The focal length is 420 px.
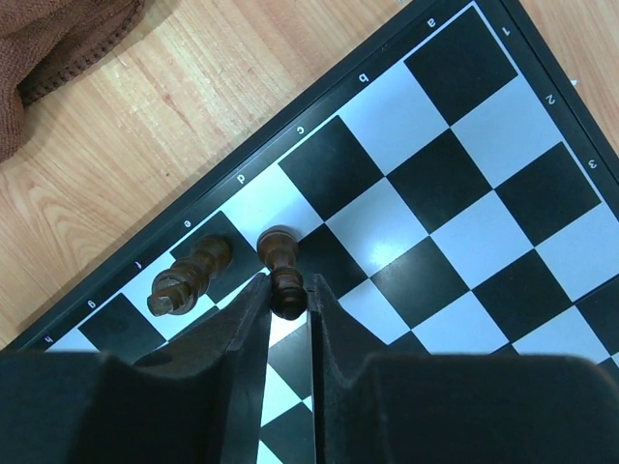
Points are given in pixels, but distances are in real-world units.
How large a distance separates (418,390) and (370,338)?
0.057 meters

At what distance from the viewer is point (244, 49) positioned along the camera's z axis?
0.176 m

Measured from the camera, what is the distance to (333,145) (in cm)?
16.8

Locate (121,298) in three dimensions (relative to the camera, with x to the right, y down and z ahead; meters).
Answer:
(-0.087, 0.031, 0.192)

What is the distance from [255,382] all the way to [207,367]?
53mm

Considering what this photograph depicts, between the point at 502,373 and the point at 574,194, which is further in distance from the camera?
the point at 574,194

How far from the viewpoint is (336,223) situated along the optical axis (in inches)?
6.95

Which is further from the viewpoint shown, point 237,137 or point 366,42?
point 237,137

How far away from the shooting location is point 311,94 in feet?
0.541

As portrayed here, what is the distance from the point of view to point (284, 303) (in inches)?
5.14

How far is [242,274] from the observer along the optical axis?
185mm

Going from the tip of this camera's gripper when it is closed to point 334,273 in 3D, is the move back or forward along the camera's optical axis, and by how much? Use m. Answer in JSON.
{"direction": "forward", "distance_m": 0.033}

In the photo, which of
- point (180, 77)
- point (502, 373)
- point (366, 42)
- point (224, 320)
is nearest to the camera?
point (502, 373)

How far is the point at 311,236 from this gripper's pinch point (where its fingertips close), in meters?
0.035

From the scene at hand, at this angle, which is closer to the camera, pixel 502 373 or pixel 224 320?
pixel 502 373

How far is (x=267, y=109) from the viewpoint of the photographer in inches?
7.18

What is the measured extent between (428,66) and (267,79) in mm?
67

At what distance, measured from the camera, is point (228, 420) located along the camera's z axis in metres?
0.077

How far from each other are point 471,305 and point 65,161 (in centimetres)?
19.8

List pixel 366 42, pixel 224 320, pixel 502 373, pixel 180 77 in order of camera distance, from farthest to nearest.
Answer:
pixel 180 77 → pixel 366 42 → pixel 224 320 → pixel 502 373

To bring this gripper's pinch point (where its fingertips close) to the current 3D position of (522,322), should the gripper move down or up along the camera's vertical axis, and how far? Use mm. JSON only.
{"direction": "down", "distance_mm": 21}

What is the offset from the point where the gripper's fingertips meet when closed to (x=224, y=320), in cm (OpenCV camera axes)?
(-1.3, 0.2, -5.2)

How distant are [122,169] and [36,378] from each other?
0.178 m

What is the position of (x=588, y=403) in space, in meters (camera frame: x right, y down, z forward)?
(0.021, 0.013, 0.031)

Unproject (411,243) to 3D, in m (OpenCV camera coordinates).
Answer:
(0.043, 0.005, 0.177)

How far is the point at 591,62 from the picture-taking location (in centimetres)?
17.0

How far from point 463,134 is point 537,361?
147mm
